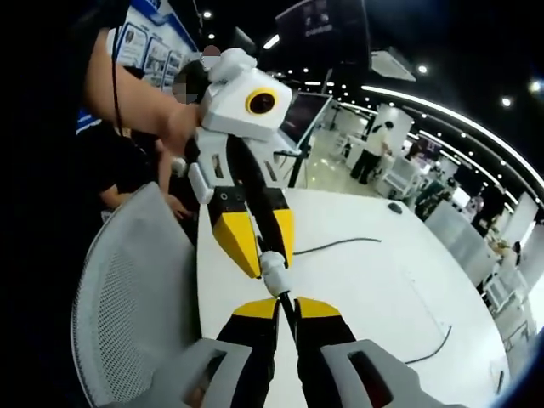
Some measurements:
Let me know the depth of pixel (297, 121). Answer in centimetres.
~66.7 centimetres
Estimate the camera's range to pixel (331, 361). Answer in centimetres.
~4.4 centimetres
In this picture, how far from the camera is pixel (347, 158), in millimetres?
~4156 millimetres
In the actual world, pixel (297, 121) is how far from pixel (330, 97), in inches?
~7.3 inches
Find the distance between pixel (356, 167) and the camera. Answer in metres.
~3.563 metres
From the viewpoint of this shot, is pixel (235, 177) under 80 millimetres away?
nope
